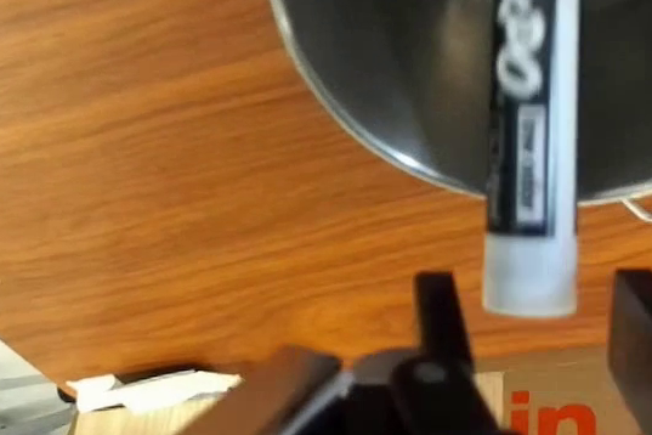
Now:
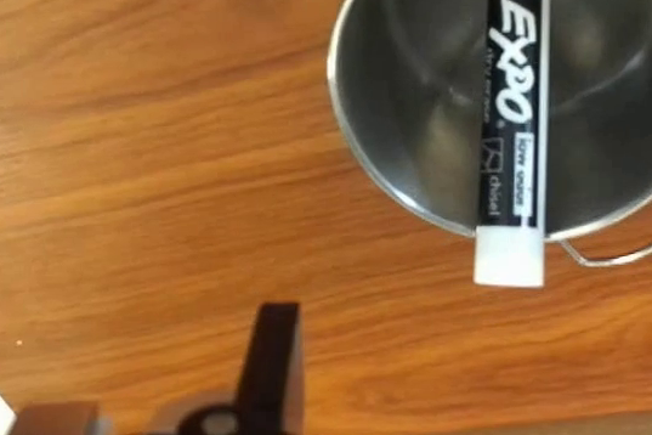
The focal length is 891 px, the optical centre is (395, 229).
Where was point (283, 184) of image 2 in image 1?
[263, 103]
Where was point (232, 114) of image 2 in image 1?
[187, 23]
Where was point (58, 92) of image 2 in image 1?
out of view
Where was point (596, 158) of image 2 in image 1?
out of view
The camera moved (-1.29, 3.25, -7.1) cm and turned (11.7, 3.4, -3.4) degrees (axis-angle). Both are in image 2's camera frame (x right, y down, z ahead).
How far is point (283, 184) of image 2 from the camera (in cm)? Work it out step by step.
In image 1: (263, 103)
Lens distortion: small
With the camera's turn undone = (263, 103) rotated by (-11.7, -3.4, 3.4) degrees = (212, 276)
Parallax in y = 276 - 184 = 92 px
Pixels from centre = 276 - 229 = 47 px
Depth = (focal length * move down - pixels from centre * move ahead) / parallax = (891 * 3.25 - 47 * (-7.1)) / 92 = (2895.75 - (-333.7)) / 92 = 3229.45 / 92 = 35.1 cm
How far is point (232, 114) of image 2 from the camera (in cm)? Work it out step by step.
In image 1: (187, 23)
Lens distortion: small
With the camera's turn undone = (187, 23) rotated by (-11.7, -3.4, 3.4) degrees = (144, 193)
Parallax in x = 144 - 232 = -88 px
Pixels from centre = 144 - 395 = -251 px
Depth = (focal length * move right - pixels from centre * move ahead) / parallax = (891 * (-1.29) - (-251) * (-7.1)) / (-88) = (-1149.39 - 1782.1) / (-88) = -2931.49 / (-88) = 33.3 cm
